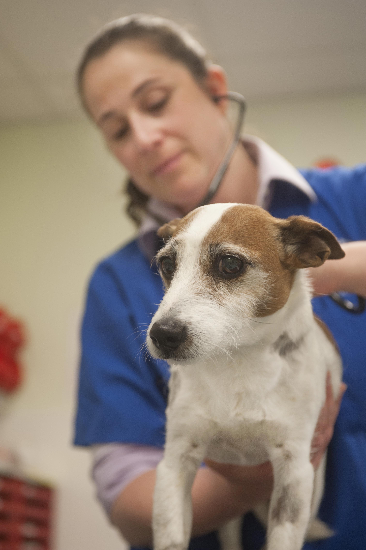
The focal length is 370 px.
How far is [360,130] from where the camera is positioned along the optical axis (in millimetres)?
2281

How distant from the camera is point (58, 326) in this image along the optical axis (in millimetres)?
2727

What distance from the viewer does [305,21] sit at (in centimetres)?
154

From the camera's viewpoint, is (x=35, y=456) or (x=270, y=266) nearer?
(x=270, y=266)

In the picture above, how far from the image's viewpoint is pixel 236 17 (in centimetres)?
168

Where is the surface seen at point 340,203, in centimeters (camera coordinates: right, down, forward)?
(38, -17, 89)

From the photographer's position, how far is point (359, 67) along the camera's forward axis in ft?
6.65

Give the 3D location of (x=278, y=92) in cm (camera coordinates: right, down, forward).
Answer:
(62, -119, 244)

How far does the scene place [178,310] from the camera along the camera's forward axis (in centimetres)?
38

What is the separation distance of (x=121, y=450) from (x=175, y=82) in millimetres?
903

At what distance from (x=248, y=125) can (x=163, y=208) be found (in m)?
1.54

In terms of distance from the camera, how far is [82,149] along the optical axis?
2443 mm

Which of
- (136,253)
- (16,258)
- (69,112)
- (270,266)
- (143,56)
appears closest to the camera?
(270,266)

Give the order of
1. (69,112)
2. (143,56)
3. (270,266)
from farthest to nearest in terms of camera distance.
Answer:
(69,112)
(143,56)
(270,266)

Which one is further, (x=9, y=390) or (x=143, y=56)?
(x=9, y=390)

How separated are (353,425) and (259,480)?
337 mm

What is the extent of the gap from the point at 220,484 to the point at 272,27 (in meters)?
1.87

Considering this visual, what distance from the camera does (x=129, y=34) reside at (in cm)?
96

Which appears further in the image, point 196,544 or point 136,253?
point 136,253

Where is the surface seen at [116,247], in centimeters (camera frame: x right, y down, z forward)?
(-49, -20, 275)

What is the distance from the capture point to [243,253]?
406 mm

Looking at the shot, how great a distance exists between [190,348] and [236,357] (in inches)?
3.7

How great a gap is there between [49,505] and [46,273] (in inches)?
59.9
